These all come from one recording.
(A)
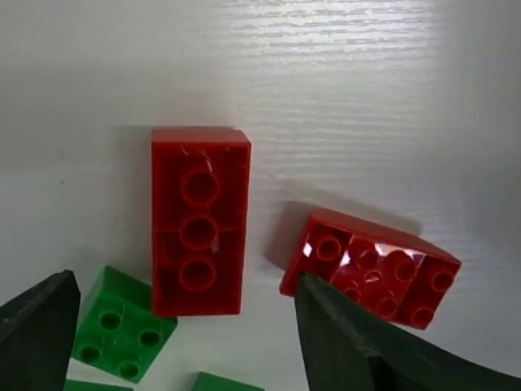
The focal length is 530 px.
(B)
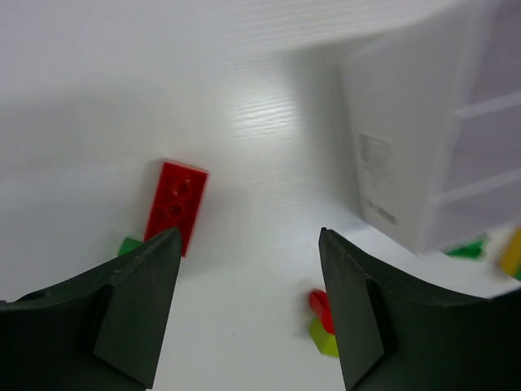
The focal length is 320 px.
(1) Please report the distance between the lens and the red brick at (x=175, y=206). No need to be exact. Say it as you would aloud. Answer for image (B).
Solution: Two hundred twenty-six millimetres.
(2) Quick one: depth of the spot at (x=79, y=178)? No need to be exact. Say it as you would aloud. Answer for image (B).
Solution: Two hundred twenty-five millimetres.
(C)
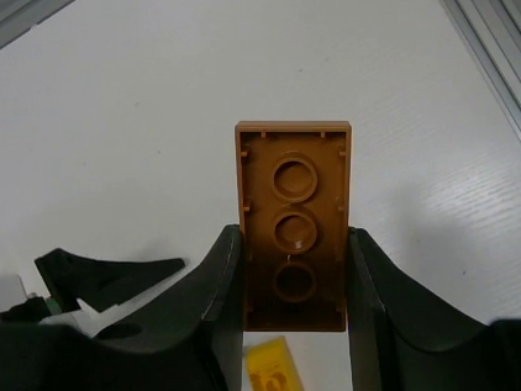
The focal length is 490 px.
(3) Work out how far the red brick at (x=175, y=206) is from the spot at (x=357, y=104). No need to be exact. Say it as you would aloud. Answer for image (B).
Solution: One hundred fifty-one millimetres.
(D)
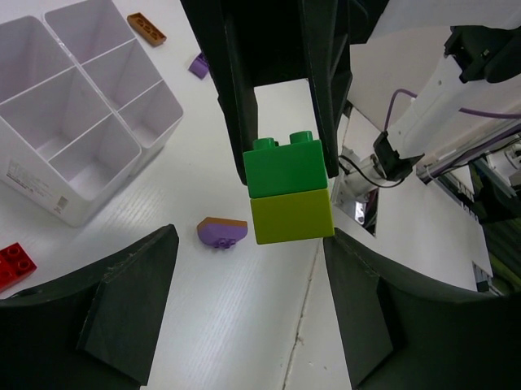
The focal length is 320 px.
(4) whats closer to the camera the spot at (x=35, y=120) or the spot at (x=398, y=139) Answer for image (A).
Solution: The spot at (x=35, y=120).
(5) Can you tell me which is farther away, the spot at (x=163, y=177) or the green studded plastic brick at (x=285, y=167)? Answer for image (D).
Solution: The spot at (x=163, y=177).
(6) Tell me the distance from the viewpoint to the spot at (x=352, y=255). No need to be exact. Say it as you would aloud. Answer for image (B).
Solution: One hundred six millimetres.
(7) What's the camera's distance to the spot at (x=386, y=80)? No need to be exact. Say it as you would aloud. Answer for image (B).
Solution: One hundred ninety-one millimetres.
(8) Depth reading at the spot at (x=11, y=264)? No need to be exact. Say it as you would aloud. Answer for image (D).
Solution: Two hundred ninety-two millimetres.
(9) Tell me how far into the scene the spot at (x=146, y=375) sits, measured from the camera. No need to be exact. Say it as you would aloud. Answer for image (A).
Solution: Two hundred seventeen millimetres.
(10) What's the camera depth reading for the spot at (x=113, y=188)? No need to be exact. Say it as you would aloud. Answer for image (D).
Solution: Three hundred seventy-one millimetres.
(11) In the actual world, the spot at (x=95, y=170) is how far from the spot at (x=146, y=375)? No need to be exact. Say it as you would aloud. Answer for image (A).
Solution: Ninety-three millimetres.
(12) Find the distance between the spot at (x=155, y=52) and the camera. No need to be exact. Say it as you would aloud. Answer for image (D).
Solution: Five hundred sixty-one millimetres.
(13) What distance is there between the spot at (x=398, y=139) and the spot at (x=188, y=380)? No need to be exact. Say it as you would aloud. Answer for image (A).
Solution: One hundred thirty-one millimetres.
